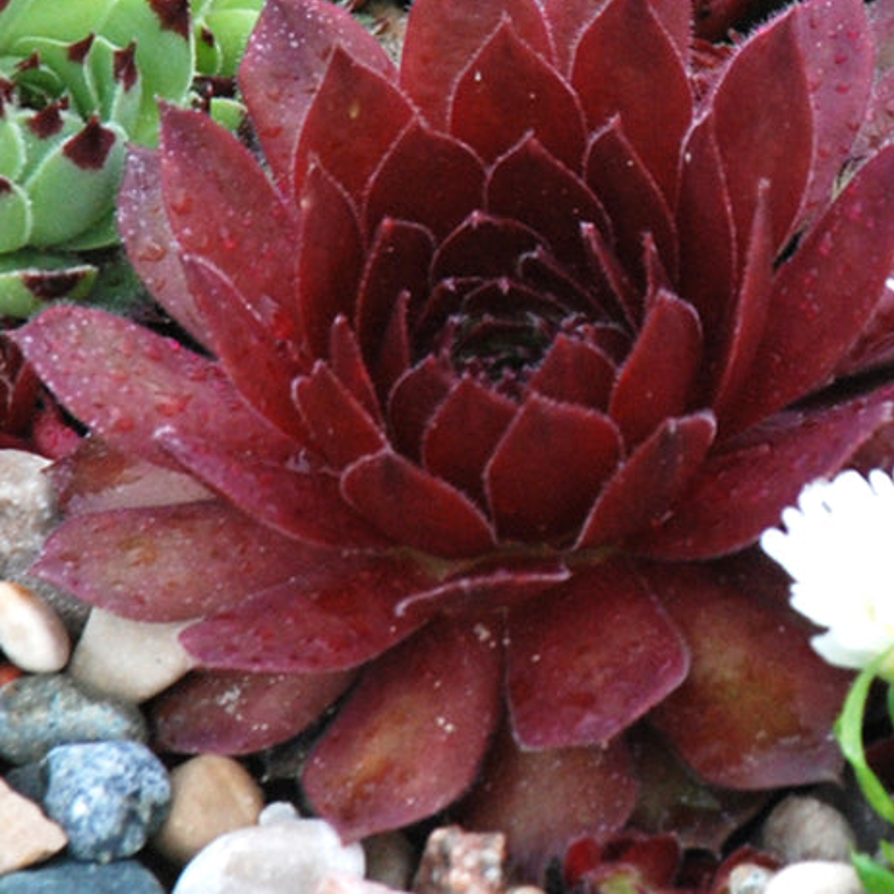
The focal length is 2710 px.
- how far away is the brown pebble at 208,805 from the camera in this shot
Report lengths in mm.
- 343 millimetres
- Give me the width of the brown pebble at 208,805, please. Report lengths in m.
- 0.011 metres
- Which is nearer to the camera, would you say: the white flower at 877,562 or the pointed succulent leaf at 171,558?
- The white flower
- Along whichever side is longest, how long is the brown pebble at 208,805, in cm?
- 1.5 centimetres
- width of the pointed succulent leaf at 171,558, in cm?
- 1.4 centimetres
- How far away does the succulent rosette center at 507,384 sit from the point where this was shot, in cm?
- 35.0 centimetres
